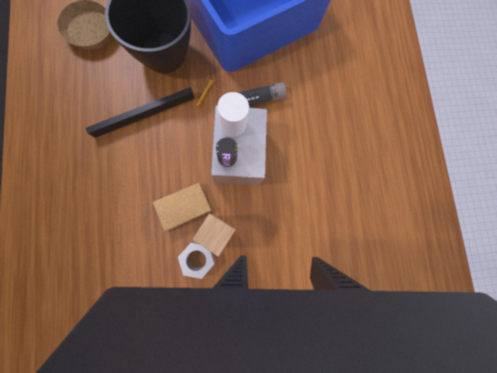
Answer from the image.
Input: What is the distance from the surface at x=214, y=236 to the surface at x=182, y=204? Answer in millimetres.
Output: 90 mm
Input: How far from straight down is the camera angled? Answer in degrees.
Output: 10°
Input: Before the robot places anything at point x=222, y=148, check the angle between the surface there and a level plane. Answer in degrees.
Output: 0°
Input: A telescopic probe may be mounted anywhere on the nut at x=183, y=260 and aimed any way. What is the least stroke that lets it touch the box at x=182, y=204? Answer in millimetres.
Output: 27 mm
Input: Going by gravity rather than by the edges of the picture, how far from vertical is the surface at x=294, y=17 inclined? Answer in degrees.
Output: 0°
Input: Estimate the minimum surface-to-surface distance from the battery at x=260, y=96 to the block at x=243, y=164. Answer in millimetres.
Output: 22 mm
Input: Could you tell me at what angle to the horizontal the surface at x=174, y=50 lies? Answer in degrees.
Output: 82°
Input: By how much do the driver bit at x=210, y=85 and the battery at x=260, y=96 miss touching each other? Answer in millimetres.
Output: 37 mm
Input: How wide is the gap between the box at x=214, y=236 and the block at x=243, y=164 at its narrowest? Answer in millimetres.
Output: 45 mm
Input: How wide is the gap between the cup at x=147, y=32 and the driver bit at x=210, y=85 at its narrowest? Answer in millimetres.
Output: 44 mm
